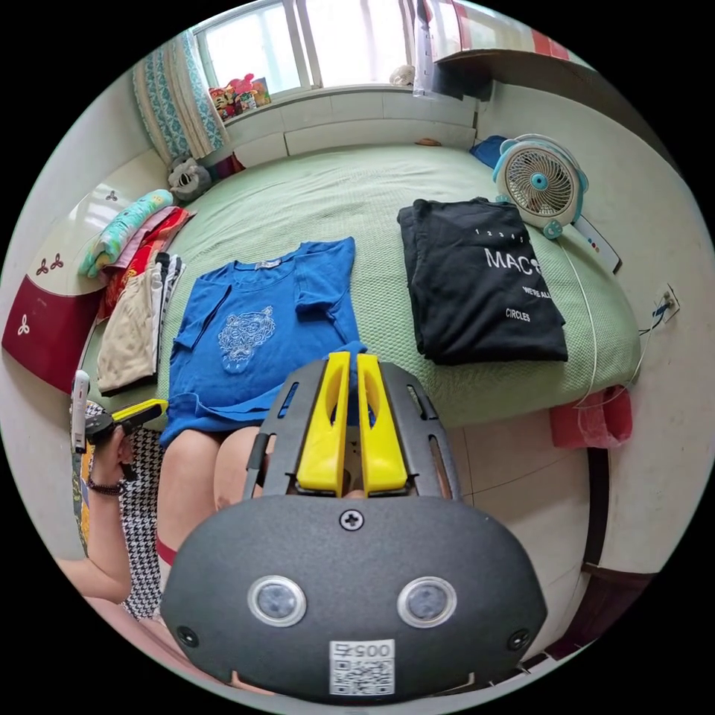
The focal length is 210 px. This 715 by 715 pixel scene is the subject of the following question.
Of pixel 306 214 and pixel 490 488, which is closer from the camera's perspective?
pixel 306 214

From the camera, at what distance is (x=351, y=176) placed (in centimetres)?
66.5

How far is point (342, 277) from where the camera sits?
0.389m

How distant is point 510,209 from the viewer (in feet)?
1.045

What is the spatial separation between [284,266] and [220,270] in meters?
0.196

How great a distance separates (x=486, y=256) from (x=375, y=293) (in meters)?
0.223

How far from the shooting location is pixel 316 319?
0.357 m

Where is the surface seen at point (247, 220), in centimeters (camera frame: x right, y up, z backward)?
(-39.1, 49.9, -56.7)

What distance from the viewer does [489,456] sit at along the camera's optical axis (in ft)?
2.243

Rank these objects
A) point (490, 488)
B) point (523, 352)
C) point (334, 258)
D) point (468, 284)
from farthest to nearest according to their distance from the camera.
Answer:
point (490, 488)
point (334, 258)
point (468, 284)
point (523, 352)

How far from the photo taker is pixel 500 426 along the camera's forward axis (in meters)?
0.722

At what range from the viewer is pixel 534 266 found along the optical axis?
0.310 metres

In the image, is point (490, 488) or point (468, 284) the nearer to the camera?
point (468, 284)

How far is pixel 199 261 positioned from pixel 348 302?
57.1 cm

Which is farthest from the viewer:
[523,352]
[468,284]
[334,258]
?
[334,258]

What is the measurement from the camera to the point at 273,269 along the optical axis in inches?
17.04

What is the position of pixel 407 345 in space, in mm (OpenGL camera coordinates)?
(77, 29, -327)

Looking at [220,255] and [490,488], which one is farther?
[490,488]

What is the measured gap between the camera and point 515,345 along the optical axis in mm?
250

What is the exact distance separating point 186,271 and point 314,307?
1.789ft

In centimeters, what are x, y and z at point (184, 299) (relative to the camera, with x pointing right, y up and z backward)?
(-49.1, 17.8, -44.5)

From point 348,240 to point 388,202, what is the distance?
234 mm

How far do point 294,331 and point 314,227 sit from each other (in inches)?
13.65
